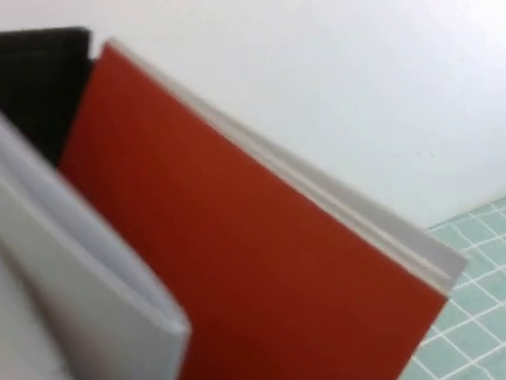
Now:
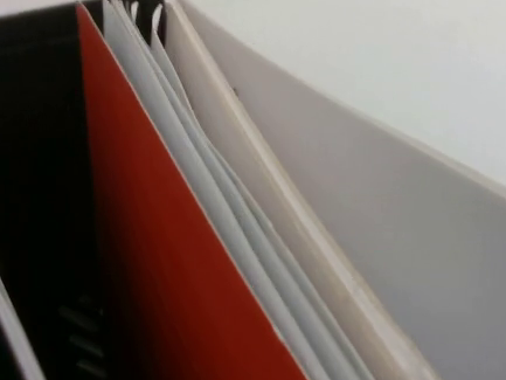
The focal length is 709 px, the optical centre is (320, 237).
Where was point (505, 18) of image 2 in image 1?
[308, 59]
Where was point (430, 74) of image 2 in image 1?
[255, 94]
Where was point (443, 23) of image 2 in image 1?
[266, 58]
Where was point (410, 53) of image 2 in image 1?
[242, 77]
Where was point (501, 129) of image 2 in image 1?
[301, 141]
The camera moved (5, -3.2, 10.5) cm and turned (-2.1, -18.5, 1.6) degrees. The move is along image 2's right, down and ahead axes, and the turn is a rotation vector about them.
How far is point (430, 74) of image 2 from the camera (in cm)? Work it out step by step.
Match in image 1: (255, 94)
Lens distortion: small
Corrected for the turn = (255, 94) rotated by (2.1, 18.5, -1.6) degrees = (483, 62)
Shift in x = 483 − 430 = 53 px
Pixels from centre = 483 − 320 = 163 px
Depth = (focal length × move right − pixels from centre × move ahead) / shift = (709 × 5 − 163 × 10.5) / 53 = (3545 − 1711.5) / 53 = 1833.5 / 53 = 34.6 cm
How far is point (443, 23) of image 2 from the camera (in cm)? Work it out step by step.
Match in image 1: (266, 58)
Lens distortion: small
Corrected for the turn = (266, 58) rotated by (2.1, 18.5, -1.6) degrees = (494, 23)
Shift in x = 494 − 443 = 51 px
Pixels from centre = 494 − 320 = 174 px
Depth = (focal length × move right − pixels from centre × move ahead) / shift = (709 × 5 − 174 × 10.5) / 51 = (3545 − 1827) / 51 = 1718 / 51 = 33.7 cm
